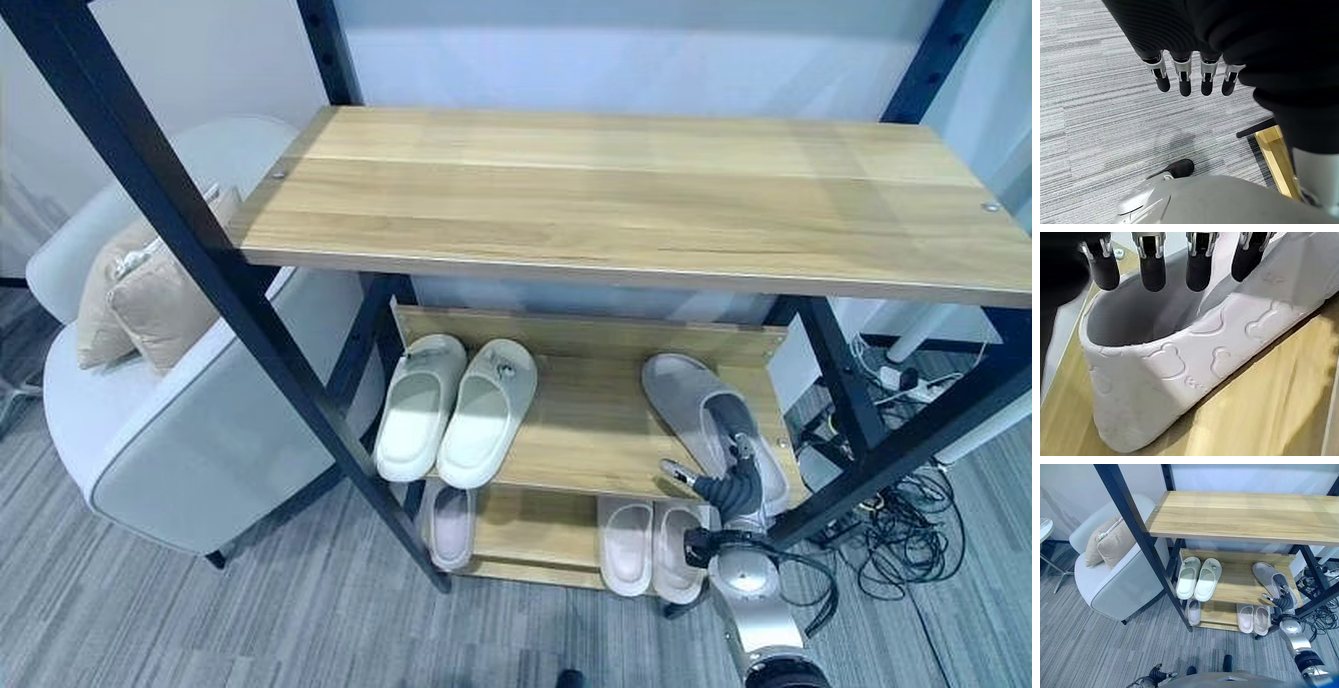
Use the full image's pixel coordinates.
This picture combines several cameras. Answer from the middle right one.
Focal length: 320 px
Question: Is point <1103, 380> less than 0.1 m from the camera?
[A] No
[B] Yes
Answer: A

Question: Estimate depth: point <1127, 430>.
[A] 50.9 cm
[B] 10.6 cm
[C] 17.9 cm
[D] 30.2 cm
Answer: C

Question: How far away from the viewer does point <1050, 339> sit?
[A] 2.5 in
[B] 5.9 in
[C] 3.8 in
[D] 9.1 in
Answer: A

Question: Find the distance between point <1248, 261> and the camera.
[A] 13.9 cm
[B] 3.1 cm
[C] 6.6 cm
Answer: A

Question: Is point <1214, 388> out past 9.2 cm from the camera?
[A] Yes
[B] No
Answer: A

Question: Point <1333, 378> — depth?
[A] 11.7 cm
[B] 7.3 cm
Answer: A

